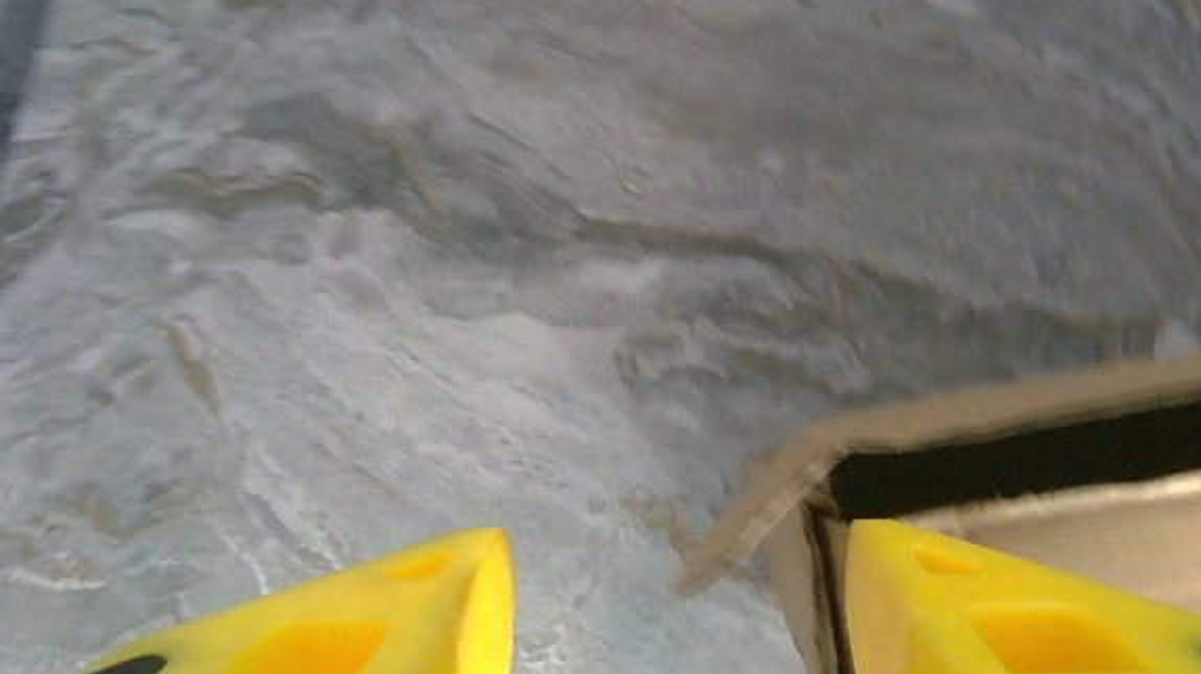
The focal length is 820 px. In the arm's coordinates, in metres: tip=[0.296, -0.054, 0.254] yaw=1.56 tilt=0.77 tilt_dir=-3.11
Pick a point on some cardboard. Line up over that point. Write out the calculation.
Cardboard: at (1151, 478)
Where the gripper would land: (702, 546)
Error right in the image ≈ 0.091 m
Error up in the image ≈ 0.014 m
Image right, in the arm's axes = (cos(yaw), sin(yaw)) = (cos(1.56), sin(1.56)) = (0.011, 1.000)
Image up, in the arm's axes = (-sin(yaw), cos(yaw)) = (-1.000, 0.011)
Move = error right × image right + error up × image up = 0.091 × (0.011, 1.000) + 0.014 × (-1.000, 0.011) = (-0.013, 0.091) m
Goal = tip + move = (0.296, -0.054) + (-0.013, 0.091) = (0.283, 0.037) m
Distance to move = √((-0.013)² + 0.091²) = 0.092 m
Lined up before moving (within 0.02 m)? 0.092 ≥ 0.02, so no
